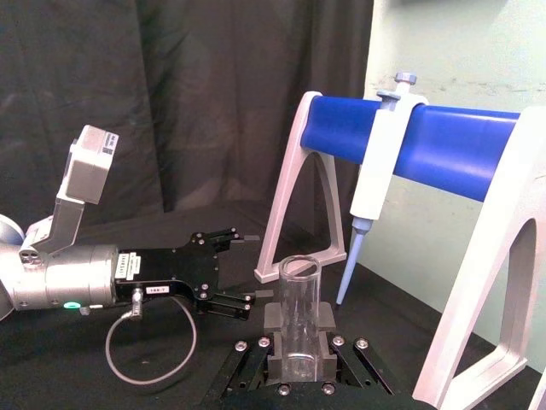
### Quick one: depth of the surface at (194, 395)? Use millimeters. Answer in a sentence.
The camera is separated from the surface at (194, 395) by 327 millimeters.

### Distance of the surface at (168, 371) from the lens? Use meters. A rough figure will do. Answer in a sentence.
The surface at (168, 371) appears at a camera distance of 0.35 meters.

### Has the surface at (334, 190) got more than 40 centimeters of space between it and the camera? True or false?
True.

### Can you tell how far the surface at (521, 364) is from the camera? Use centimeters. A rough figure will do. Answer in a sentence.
The surface at (521, 364) sits 34 centimeters from the camera.

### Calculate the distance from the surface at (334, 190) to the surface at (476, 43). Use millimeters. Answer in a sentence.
Measured point to point, the surface at (334, 190) and the surface at (476, 43) are 407 millimeters apart.

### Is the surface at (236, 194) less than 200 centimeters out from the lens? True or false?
True.

